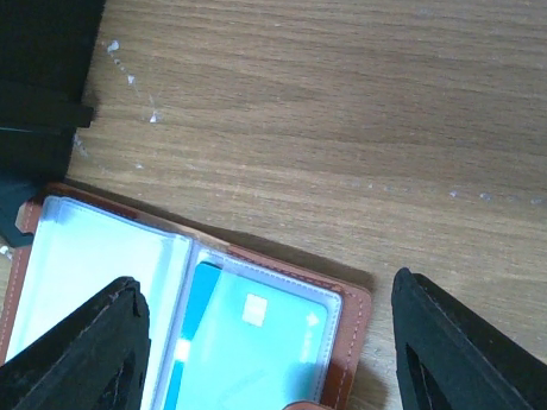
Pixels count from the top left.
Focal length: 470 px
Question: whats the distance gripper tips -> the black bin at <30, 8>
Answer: Around 0.140 m to the black bin at <30, 8>.

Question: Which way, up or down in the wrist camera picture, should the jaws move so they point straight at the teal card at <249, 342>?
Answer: Shift down.

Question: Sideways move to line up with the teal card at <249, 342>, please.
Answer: Looks like 0.008 m to the left.

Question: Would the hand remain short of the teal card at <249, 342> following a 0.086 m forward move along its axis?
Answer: Nope

